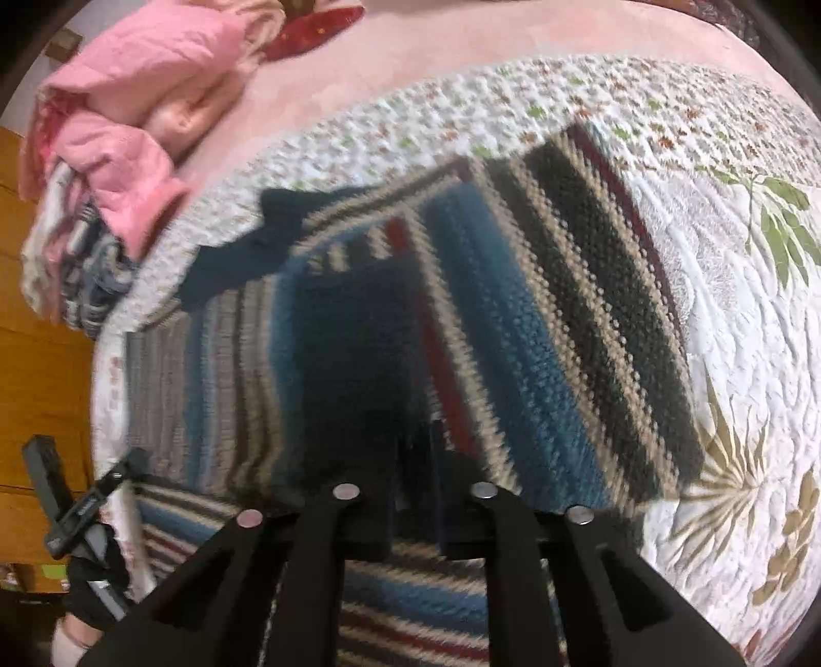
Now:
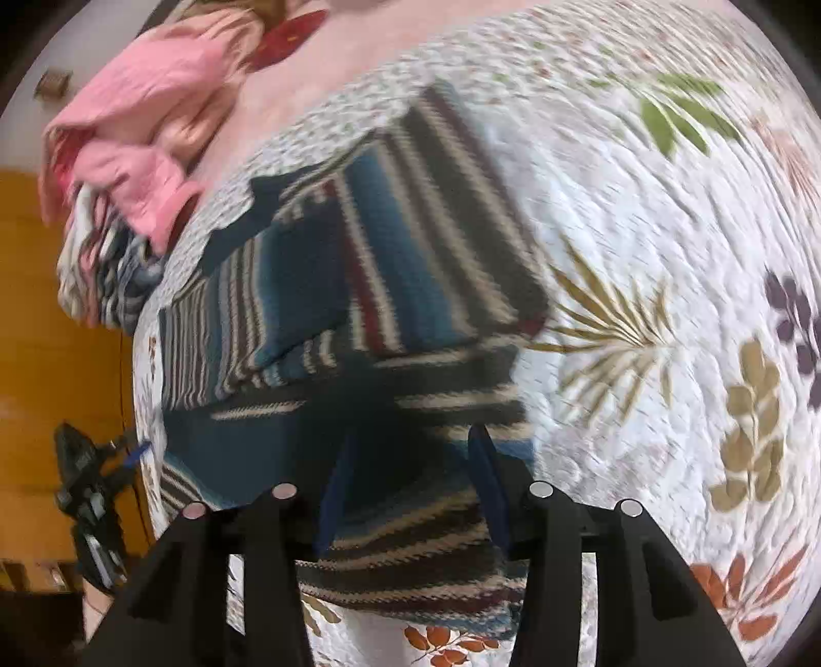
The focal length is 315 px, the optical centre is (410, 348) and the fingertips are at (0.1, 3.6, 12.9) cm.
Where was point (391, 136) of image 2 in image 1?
[511, 180]
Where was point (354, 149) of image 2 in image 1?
[428, 180]
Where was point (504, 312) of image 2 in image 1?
[668, 482]
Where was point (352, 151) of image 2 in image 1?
[426, 182]
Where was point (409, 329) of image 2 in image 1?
[533, 486]
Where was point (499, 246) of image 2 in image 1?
[676, 400]
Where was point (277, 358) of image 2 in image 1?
[304, 485]
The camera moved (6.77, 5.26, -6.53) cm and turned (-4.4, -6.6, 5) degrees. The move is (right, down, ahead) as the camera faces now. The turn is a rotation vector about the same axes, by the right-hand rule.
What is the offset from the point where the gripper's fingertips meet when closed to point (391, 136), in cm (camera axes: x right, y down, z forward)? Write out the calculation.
Same point in image 1: (511, 180)
Lens distortion: too large to triangulate
Depth ≈ 18.1 cm
Right of the camera ≈ -1.3 cm
Down from the camera ≈ -14.6 cm
From the fingertips = (right, down, depth) − fingertips = (-1.3, -14.6, 18.1) − (0.1, 3.6, 12.9) = (-1.4, -18.2, 5.2) cm
Between the fingers? no
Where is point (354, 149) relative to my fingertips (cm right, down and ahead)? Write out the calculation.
Same point in image 1: (428, 180)
Lens distortion: too large to triangulate
Depth ≈ 22.1 cm
Right of the camera ≈ -4.7 cm
Down from the camera ≈ -16.6 cm
From the fingertips = (right, down, depth) − fingertips = (-4.7, -16.6, 22.1) − (0.1, 3.6, 12.9) = (-4.8, -20.2, 9.2) cm
Between the fingers? no
